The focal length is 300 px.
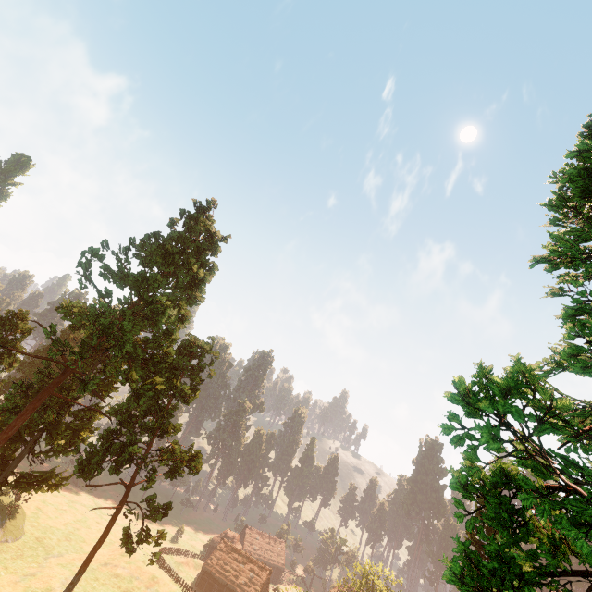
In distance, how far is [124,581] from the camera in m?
45.8

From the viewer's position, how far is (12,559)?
40469mm

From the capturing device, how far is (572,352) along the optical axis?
450cm

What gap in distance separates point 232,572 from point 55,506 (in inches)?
1484

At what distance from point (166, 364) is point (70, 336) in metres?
38.3

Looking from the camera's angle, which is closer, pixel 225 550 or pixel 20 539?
pixel 20 539

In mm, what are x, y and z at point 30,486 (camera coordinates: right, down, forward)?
(-26995, 19296, 30047)

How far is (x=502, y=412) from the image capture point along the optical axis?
2.58 meters

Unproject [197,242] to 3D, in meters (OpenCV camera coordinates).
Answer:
(-11.00, -5.94, 33.06)

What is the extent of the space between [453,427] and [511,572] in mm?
2353

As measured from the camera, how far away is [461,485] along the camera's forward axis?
4.16 metres

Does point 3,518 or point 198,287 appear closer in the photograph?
point 198,287

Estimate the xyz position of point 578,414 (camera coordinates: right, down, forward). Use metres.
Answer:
(4.48, 1.89, 4.70)

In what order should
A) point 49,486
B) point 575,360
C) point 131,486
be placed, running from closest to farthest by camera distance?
point 575,360 → point 131,486 → point 49,486

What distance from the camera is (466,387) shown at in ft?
10.6

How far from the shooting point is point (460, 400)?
10.2 feet

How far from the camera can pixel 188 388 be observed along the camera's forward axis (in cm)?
3005

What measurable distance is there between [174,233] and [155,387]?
16.7 metres

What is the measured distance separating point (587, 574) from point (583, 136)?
996 centimetres

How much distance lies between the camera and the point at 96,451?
2595 centimetres

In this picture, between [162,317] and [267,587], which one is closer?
[162,317]

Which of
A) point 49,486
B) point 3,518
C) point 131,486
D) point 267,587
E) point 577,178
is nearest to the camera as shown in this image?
point 577,178

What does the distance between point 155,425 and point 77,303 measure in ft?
50.6
